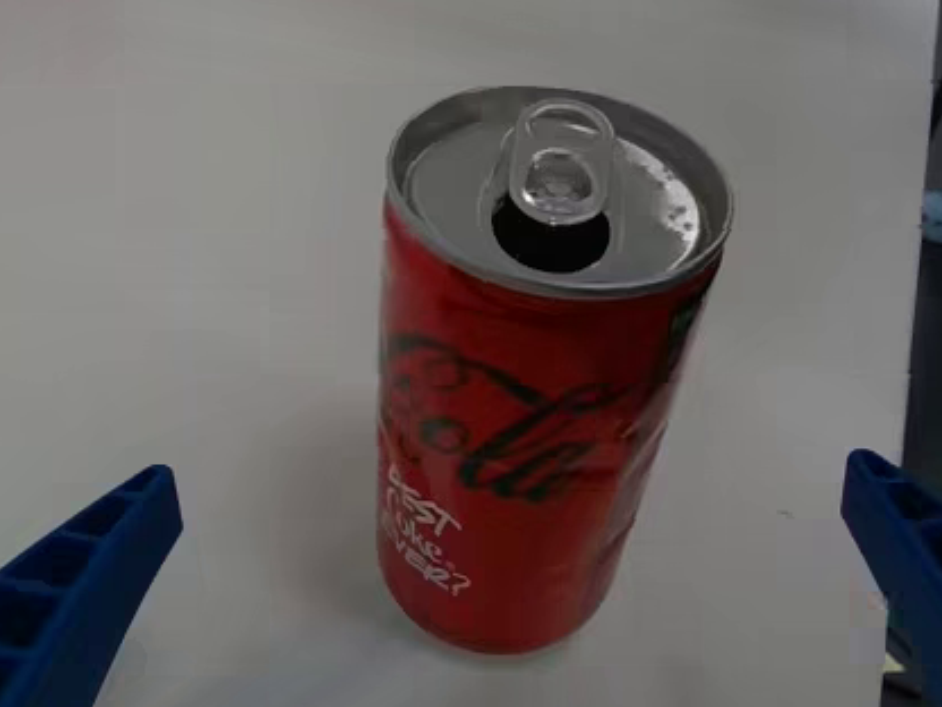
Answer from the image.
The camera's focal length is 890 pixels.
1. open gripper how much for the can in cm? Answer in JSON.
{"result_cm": 4.9}
